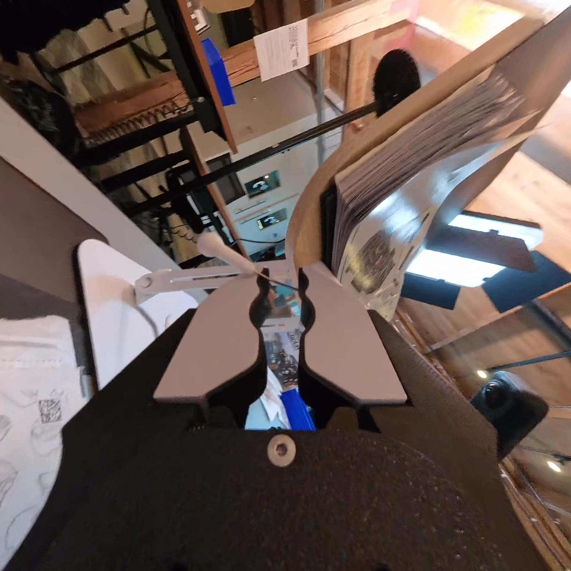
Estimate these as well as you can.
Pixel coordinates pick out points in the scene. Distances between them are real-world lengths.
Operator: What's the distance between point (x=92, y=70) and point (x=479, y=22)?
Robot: 3.60 metres
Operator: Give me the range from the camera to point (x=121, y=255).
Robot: 0.23 metres
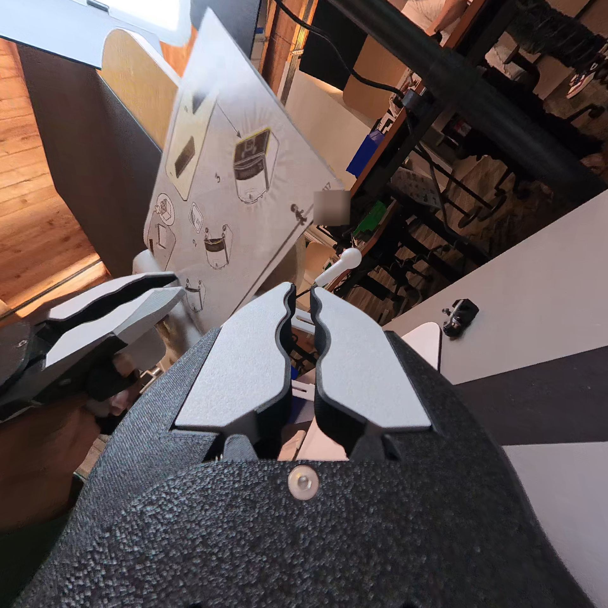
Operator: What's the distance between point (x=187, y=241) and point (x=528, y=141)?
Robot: 0.29 metres
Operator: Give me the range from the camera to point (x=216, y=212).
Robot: 0.16 metres
